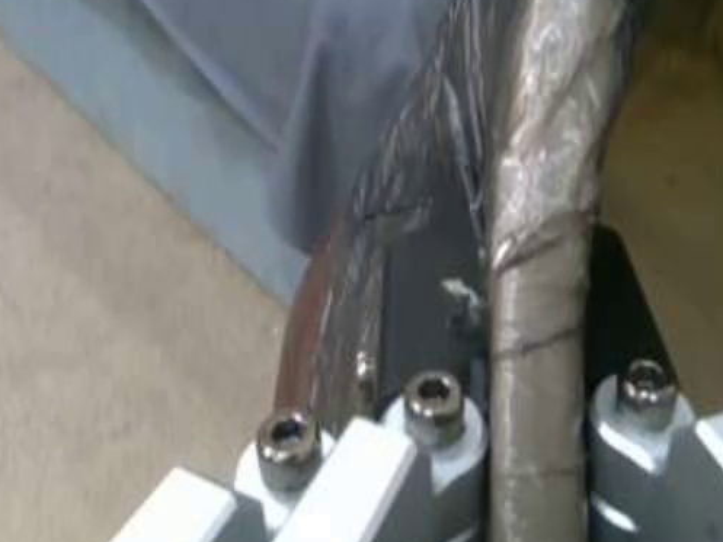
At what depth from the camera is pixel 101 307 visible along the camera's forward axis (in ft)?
2.35

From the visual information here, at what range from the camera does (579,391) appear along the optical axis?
0.299 feet

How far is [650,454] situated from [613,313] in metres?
0.03

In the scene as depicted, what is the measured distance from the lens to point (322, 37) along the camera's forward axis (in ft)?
1.50

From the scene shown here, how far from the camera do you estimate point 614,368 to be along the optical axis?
101 mm

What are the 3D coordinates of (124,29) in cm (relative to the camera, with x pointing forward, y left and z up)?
(67.8, 22.3, 17.1)

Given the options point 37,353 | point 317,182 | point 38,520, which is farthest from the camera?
point 37,353

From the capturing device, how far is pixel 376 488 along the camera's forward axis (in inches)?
3.14

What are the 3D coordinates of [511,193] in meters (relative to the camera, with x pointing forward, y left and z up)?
(0.094, -0.020, 0.008)

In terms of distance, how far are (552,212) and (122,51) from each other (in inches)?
27.27

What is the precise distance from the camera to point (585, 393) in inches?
3.84

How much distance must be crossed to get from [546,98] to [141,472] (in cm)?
57.2

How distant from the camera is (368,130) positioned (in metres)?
0.47

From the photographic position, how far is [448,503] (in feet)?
0.30

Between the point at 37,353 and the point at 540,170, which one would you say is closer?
the point at 540,170

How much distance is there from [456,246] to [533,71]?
0.101 ft

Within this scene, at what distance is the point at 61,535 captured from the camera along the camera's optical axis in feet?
1.90

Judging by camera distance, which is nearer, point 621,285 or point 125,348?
point 621,285

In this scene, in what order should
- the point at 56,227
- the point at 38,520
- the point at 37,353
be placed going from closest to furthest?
the point at 38,520 → the point at 37,353 → the point at 56,227

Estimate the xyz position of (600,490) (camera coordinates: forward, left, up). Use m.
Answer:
(0.093, -0.031, -0.022)

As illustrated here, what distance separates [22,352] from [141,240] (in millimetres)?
143

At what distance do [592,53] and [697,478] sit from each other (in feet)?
0.14

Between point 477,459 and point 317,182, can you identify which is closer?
point 477,459
